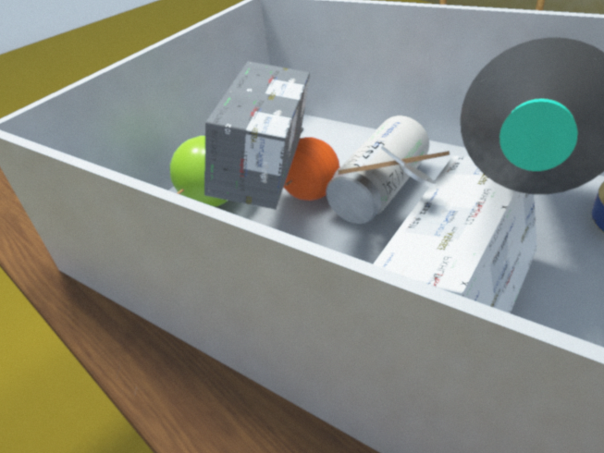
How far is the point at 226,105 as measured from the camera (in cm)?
41.5

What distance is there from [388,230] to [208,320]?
0.221 meters

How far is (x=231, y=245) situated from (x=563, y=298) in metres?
0.298

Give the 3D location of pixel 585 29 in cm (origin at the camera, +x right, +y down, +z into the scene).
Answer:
(27.0, -18.8, 46.7)

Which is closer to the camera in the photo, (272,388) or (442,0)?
(272,388)

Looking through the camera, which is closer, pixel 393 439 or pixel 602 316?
pixel 393 439

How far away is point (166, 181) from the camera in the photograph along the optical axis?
0.604 metres

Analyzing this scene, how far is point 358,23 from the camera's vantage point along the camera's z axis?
592 millimetres

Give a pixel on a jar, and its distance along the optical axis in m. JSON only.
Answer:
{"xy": [376, 184], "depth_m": 0.491}

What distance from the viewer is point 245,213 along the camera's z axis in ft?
1.834

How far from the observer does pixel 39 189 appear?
41.5cm

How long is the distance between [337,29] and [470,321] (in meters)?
0.492

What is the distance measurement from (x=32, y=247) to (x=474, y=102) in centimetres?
50.0

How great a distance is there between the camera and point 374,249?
49.2 cm

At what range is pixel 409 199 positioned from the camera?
1.795 ft

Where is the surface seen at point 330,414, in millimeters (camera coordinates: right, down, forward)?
(20, 132, 352)

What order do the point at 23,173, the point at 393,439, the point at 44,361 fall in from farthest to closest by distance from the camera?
the point at 44,361 → the point at 23,173 → the point at 393,439

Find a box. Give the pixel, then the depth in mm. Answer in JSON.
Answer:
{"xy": [254, 135], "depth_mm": 390}

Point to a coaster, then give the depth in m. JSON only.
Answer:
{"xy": [394, 163], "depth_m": 0.396}

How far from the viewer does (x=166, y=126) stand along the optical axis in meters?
0.578
